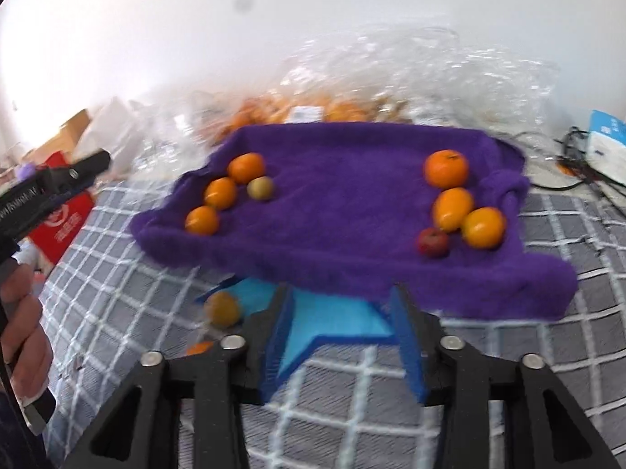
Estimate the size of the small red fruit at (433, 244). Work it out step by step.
Real size ≈ 2.3 cm
Endpoints: (433, 227), (433, 257)
Size in the image = 257 − 227 = 30 px
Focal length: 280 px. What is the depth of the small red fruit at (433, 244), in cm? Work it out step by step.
Depth = focal length × real size ÷ size in the image = 280 × 2.3 ÷ 30 = 21.5 cm
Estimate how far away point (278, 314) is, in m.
0.09
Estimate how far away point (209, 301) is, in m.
0.19
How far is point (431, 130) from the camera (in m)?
0.30
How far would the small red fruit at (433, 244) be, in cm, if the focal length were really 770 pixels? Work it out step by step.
Depth = focal length × real size ÷ size in the image = 770 × 2.3 ÷ 30 = 59.0 cm
